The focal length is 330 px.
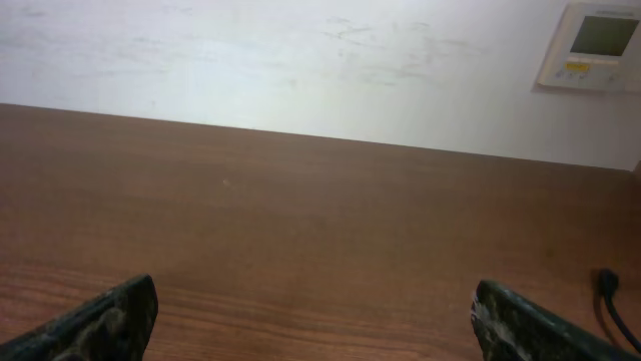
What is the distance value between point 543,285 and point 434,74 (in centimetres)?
36.4

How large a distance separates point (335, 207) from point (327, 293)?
14.3 cm

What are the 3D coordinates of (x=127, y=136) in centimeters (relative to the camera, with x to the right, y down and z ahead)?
(-33.2, -7.3, 56.4)

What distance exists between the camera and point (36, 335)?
0.06 m

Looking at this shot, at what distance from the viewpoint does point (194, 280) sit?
0.31m

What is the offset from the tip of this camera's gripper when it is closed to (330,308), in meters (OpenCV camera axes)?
(0.011, 0.082, 0.199)

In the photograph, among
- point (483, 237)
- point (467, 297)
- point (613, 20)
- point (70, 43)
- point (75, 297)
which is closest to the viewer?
point (75, 297)

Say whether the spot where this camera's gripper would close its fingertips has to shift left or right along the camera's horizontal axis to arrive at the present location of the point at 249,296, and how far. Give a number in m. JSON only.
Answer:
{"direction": "left", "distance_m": 0.062}

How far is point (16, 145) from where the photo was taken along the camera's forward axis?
504 mm

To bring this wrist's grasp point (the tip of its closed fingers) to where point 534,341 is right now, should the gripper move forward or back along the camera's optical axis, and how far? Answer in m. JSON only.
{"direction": "back", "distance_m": 0.024}

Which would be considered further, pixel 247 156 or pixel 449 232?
pixel 247 156

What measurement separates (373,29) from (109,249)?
48.1 centimetres

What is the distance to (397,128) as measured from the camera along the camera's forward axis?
1.996ft

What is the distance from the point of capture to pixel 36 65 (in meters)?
0.60

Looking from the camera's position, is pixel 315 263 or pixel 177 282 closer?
pixel 177 282

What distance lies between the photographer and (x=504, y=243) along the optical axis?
1.296 feet

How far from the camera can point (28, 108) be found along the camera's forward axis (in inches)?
24.98

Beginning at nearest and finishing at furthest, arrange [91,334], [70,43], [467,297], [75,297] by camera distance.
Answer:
1. [91,334]
2. [75,297]
3. [467,297]
4. [70,43]

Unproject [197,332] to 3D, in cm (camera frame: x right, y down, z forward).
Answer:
(-9.8, 12.5, 26.3)

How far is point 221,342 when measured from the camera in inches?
10.11

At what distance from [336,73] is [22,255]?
19.04 inches

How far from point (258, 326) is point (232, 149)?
341 millimetres

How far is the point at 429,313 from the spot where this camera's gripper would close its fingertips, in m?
0.24

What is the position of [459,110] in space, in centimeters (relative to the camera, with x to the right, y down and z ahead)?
(25.4, -12.3, 58.3)

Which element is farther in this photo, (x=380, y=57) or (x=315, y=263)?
(x=380, y=57)

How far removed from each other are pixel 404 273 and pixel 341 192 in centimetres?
16.0

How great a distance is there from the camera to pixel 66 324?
0.07 metres
